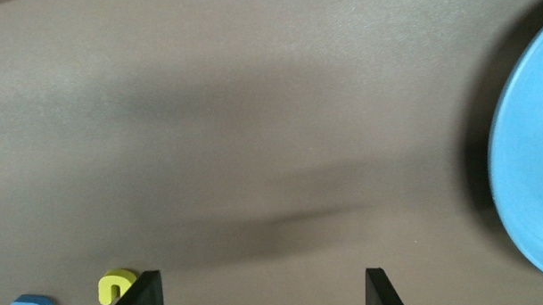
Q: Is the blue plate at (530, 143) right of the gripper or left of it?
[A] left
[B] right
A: [B] right
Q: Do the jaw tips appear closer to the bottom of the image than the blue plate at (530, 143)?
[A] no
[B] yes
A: [B] yes
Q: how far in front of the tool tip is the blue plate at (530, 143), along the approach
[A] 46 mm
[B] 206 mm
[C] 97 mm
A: [A] 46 mm
